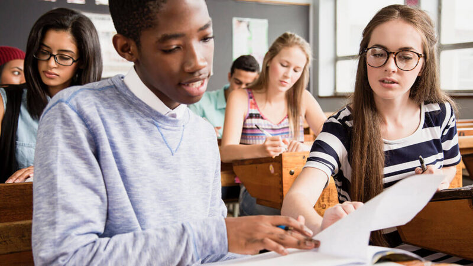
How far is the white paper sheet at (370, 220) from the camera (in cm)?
63.7
